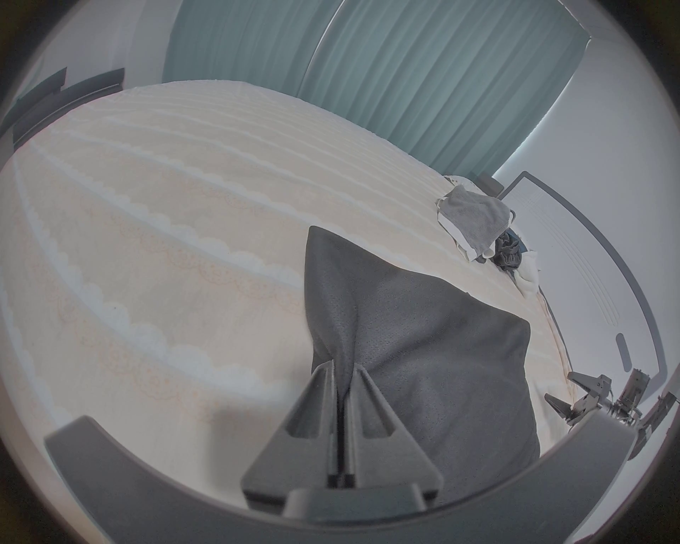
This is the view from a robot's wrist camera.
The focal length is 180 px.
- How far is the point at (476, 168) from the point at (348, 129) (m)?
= 1.35
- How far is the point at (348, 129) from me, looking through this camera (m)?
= 0.63
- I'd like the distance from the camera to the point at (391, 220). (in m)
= 0.26
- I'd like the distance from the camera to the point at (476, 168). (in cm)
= 124
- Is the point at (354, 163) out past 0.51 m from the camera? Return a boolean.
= false
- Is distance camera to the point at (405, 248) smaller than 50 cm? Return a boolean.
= true
